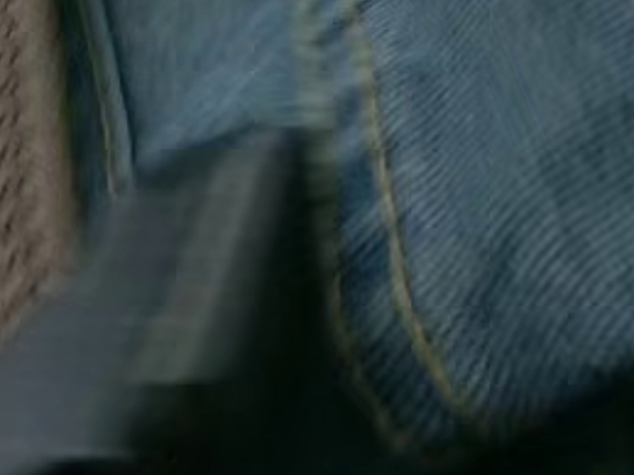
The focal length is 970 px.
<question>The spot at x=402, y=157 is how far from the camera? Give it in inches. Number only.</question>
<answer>3.3</answer>
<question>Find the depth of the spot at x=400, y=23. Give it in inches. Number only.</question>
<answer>3.6</answer>
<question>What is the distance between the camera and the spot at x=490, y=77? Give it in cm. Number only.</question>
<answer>8.5</answer>
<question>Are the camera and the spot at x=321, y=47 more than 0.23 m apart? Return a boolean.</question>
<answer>False</answer>
